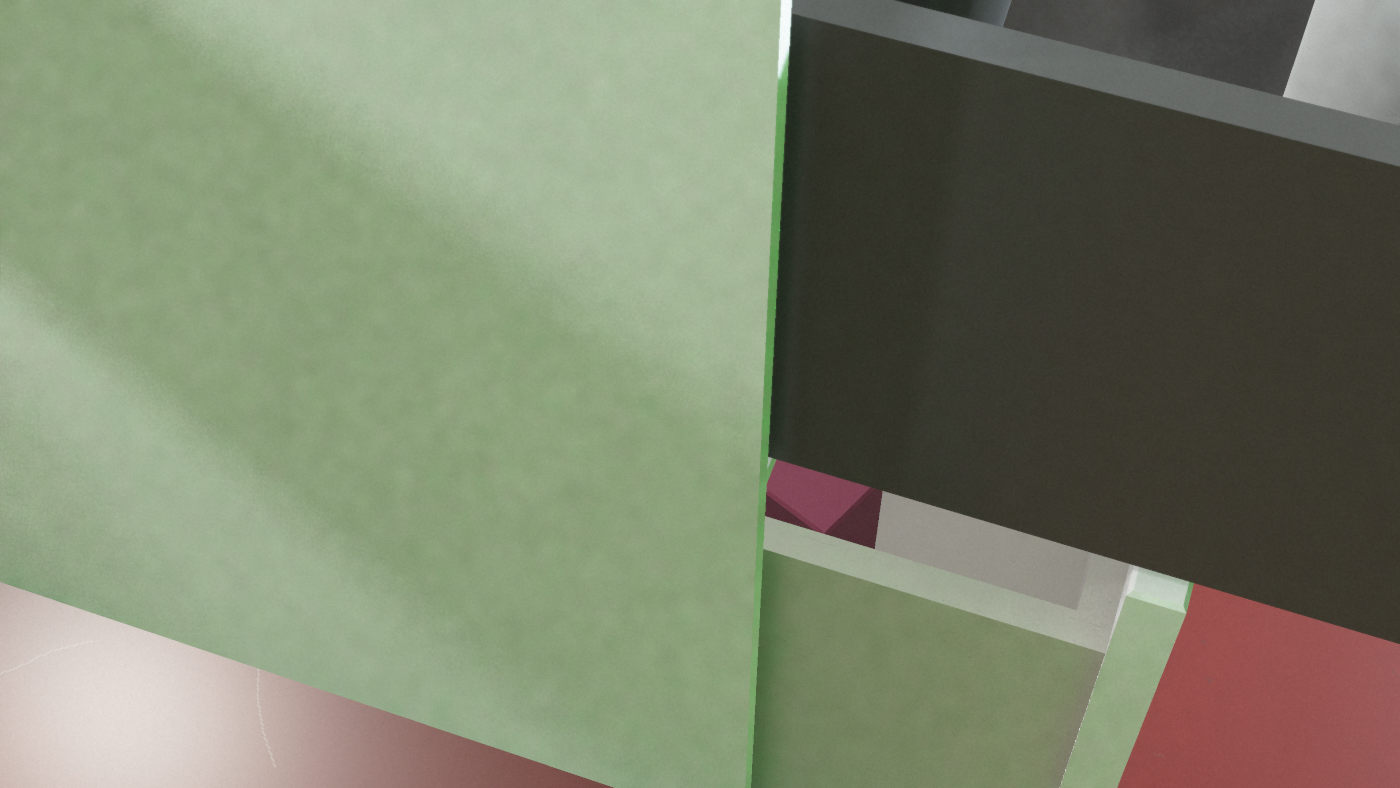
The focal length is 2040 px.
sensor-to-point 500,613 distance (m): 0.49
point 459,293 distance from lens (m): 0.38
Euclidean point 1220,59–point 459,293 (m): 0.20
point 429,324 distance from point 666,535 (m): 0.07
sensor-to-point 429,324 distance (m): 0.40
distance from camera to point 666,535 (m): 0.43
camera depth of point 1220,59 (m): 0.47
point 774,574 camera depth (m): 0.45
